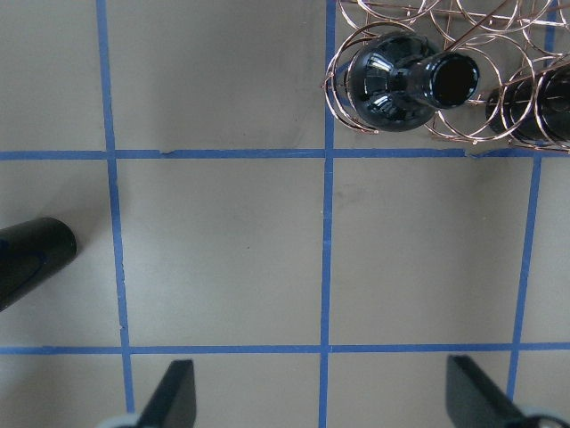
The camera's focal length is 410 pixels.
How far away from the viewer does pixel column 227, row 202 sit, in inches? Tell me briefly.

The camera depth at pixel column 227, row 202 is 18.6 inches.

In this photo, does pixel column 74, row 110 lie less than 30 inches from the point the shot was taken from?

yes

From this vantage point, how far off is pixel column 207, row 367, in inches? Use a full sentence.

Pixel column 207, row 367 lies at roughly 20.1 inches from the camera.

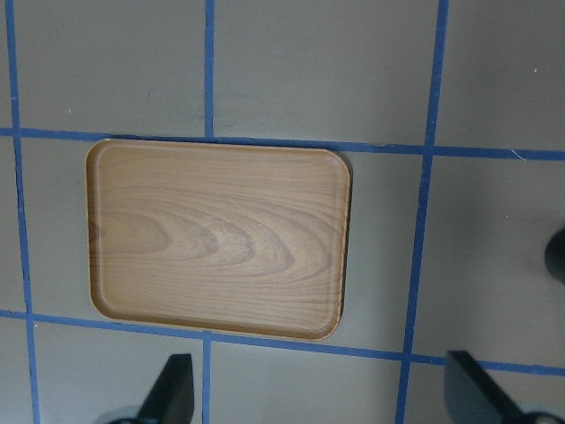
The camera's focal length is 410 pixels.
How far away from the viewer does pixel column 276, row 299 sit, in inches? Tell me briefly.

The camera depth at pixel column 276, row 299 is 19.4 inches.

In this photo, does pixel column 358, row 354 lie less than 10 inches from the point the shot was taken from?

no

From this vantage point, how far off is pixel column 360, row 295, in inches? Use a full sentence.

Pixel column 360, row 295 lies at roughly 18.9 inches from the camera.

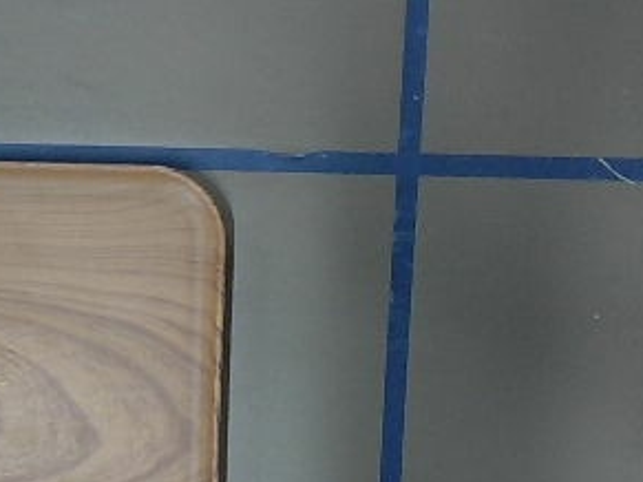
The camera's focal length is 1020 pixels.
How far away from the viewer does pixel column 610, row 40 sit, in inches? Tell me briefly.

The camera depth at pixel column 610, row 40 is 18.7 inches.

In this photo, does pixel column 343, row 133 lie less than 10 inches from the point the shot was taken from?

no

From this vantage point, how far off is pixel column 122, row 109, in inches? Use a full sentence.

Pixel column 122, row 109 lies at roughly 18.1 inches from the camera.

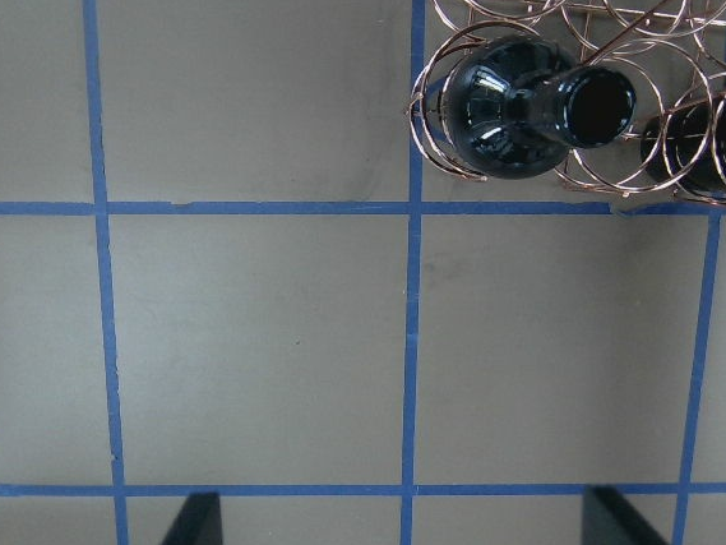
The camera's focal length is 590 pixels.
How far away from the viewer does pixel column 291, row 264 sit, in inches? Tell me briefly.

The camera depth at pixel column 291, row 264 is 18.4 inches.

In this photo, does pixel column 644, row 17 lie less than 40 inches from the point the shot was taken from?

yes

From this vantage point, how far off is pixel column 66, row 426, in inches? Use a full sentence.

Pixel column 66, row 426 lies at roughly 19.1 inches from the camera.

